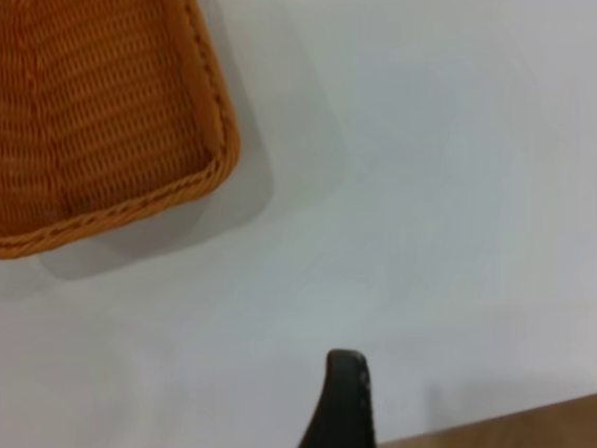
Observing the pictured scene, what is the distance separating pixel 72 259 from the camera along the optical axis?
495 millimetres

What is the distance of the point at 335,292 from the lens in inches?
18.16

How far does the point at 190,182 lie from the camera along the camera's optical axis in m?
0.398

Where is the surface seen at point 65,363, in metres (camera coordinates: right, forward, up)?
(-0.174, 0.477, -0.104)

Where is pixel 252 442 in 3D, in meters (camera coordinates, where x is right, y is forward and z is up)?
(-0.032, 0.444, -0.151)

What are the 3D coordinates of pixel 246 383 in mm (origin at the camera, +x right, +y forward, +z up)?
(-37, 455, -114)

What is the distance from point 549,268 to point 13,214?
37.5cm

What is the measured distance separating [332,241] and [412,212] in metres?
0.062

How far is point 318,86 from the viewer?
503 mm

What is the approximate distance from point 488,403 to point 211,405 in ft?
0.621

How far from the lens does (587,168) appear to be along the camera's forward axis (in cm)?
45.9

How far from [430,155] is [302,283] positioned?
0.440ft

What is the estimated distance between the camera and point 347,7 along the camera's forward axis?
0.516 m

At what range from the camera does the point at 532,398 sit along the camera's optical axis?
16.78 inches

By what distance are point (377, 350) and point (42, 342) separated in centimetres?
25.1

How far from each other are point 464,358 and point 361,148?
169 millimetres

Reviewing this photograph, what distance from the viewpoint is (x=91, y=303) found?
0.485 meters

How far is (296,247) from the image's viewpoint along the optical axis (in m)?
0.473
